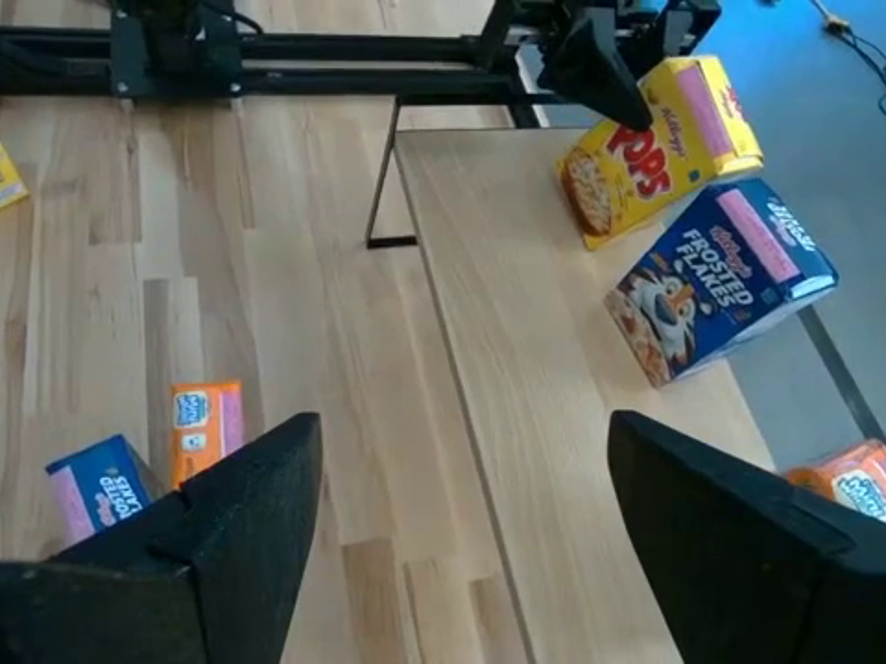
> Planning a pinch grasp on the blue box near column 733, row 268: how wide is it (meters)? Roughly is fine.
0.08 m
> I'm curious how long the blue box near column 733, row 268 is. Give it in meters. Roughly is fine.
0.13 m
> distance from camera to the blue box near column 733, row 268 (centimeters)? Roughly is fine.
31 cm
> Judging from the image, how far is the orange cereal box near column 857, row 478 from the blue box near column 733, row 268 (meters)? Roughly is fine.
0.12 m
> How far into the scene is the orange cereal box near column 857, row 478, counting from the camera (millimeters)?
249 mm
